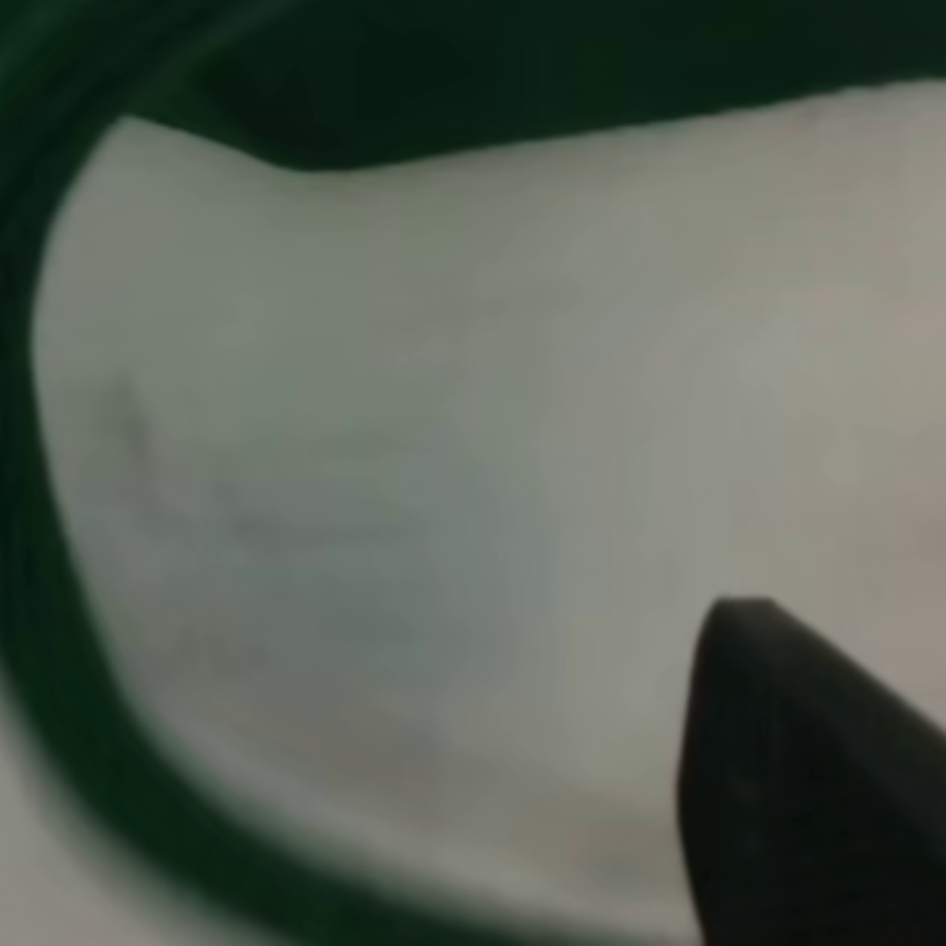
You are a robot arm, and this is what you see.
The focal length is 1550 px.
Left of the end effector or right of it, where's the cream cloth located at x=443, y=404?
Right.
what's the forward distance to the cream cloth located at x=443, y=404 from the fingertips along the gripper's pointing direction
131 mm.
